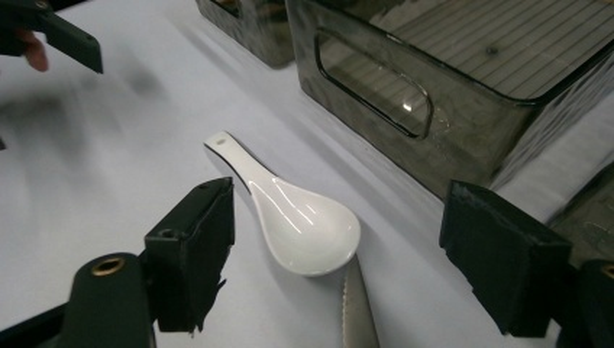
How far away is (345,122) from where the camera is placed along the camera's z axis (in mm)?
205

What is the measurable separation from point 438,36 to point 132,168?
253 mm

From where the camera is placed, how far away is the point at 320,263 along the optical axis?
0.15 m

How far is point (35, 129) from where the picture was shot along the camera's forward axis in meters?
0.26

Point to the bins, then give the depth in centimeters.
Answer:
(464, 80), 11.3 centimeters

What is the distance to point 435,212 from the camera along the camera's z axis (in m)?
0.17

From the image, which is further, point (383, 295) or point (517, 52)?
point (517, 52)

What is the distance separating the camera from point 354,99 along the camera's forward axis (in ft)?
0.60

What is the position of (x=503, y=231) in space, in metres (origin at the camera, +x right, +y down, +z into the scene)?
(0.044, 0.013, 0.071)

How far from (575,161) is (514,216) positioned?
0.463 ft

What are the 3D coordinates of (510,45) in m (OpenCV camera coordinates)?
(0.154, -0.097, 0.235)

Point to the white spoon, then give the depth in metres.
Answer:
(301,221), 0.164 metres

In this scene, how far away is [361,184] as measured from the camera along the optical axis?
0.18m

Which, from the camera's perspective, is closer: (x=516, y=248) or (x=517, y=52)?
(x=516, y=248)

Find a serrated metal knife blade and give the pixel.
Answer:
(358,311)

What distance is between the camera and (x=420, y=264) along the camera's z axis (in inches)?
5.92

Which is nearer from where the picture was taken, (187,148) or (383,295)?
(383,295)

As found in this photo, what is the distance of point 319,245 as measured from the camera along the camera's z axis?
0.15 m

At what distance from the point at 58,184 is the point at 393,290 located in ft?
0.75

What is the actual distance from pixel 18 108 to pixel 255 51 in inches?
8.58
